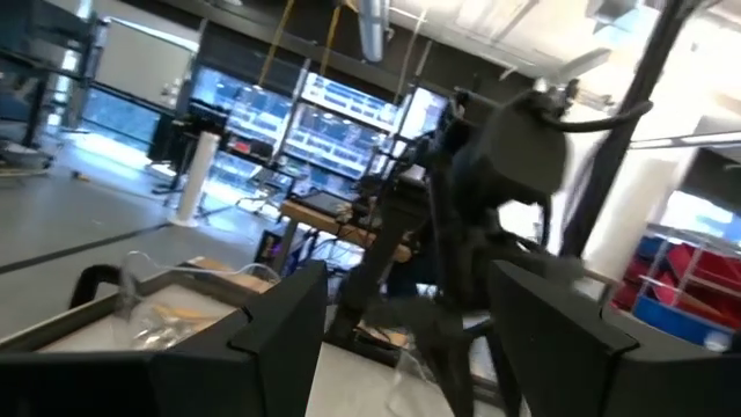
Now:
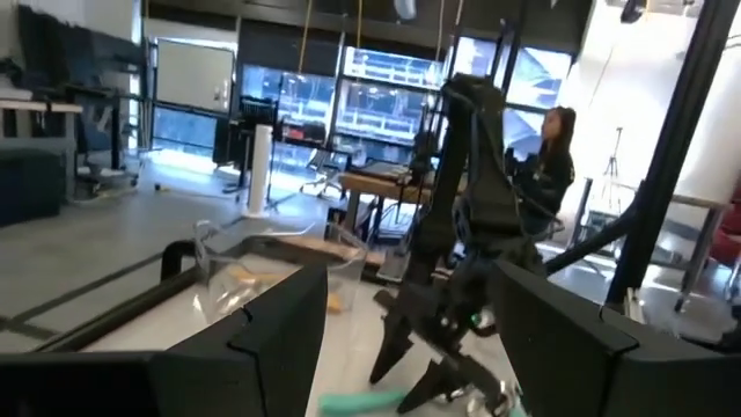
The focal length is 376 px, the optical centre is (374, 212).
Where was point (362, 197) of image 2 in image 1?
[300, 225]
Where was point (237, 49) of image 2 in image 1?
[198, 49]
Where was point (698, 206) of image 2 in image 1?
[597, 280]
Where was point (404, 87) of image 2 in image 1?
[357, 121]
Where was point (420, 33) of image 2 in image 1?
[382, 75]
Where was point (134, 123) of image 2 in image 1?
[61, 100]
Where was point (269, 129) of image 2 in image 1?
[215, 138]
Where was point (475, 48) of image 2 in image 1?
[431, 98]
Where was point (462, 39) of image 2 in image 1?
[419, 90]
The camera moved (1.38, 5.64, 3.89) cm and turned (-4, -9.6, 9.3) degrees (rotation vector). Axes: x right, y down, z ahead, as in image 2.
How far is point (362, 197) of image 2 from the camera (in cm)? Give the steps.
Match in image 1: (300, 225)
Lens distortion: small
Without the rotation = (300, 225) rotated by (4, 9.6, -9.3) degrees = (365, 205)
Shift in y = 205 - 197 = 8 px, too small to triangulate
Estimated depth: about 224.4 cm
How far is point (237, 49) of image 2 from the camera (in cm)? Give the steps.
Match in image 1: (198, 49)
Lens distortion: small
Without the rotation = (198, 49) rotated by (4, 9.6, -9.3) degrees = (241, 54)
Shift in y = 54 - 49 = 5 px, too small to triangulate
Estimated depth: about 453.7 cm
